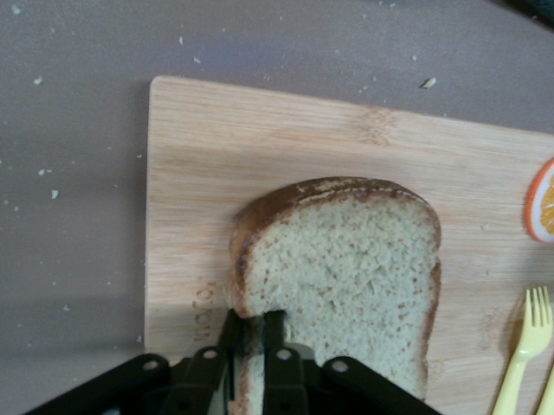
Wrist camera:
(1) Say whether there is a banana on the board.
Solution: No, there is no banana on the board.
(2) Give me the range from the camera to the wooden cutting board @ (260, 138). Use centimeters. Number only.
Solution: 14.4
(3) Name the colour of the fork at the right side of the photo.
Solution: Pale yellow
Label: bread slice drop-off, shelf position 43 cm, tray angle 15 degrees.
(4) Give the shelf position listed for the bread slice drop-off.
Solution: 43 cm
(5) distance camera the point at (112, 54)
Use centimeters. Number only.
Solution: 13.2
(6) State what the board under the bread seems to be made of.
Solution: It seems to be made of wood, possibly bamboo.
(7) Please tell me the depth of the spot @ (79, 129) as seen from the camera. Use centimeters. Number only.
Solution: 13.6
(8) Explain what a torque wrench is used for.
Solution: A torque wrench is used to tighten a bolt or nut to a set amount of torque.
